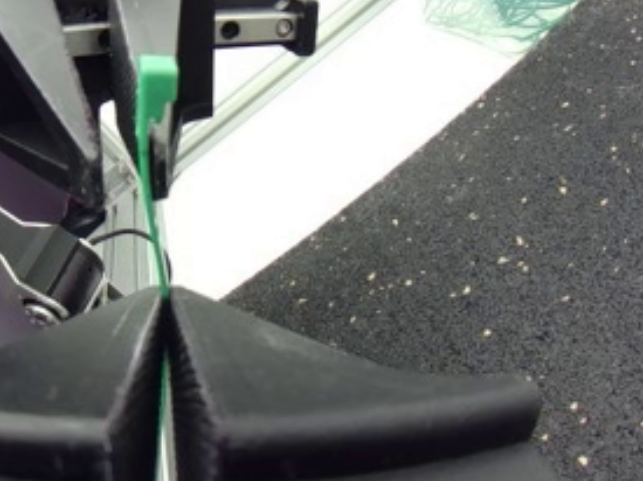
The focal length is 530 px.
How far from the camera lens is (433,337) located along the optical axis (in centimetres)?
34.9

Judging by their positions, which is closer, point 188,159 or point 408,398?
point 408,398

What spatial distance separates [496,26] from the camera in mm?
492

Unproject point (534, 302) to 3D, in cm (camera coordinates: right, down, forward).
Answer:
(13.8, 4.2, 32.1)

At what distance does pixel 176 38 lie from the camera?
10.8cm

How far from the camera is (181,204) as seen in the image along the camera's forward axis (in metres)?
0.719

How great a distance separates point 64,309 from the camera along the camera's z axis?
0.405 metres

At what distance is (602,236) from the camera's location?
1.041ft

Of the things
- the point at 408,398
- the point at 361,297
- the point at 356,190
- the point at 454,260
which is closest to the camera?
the point at 408,398

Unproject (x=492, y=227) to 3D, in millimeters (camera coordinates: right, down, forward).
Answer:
(127, -6, 379)

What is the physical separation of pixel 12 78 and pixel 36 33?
1.16 inches

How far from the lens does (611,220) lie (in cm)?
31.9

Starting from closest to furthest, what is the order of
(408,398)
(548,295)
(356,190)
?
1. (408,398)
2. (548,295)
3. (356,190)

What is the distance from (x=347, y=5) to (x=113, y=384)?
2.609 feet

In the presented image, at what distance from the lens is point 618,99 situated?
371mm

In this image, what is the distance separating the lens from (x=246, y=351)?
0.065 m

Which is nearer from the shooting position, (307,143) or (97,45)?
(97,45)

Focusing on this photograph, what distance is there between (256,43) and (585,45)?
15.46 inches

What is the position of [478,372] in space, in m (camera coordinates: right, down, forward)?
(0.099, 0.082, 0.313)

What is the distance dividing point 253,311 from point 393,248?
0.445 feet

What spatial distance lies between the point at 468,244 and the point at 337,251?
123 mm

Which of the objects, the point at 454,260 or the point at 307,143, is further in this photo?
the point at 307,143

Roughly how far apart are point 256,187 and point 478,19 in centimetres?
32.3
